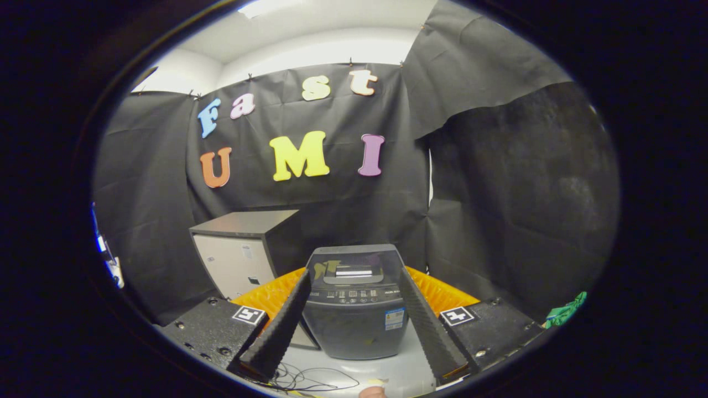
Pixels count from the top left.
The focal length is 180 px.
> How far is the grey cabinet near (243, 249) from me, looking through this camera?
It's roughly 45.4 cm from the lens.
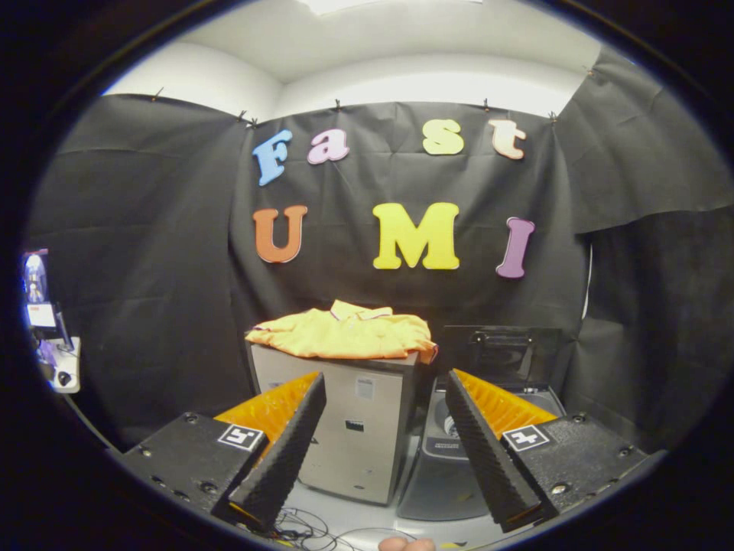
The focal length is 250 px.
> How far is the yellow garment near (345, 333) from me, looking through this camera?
It's roughly 52.4 cm from the lens.
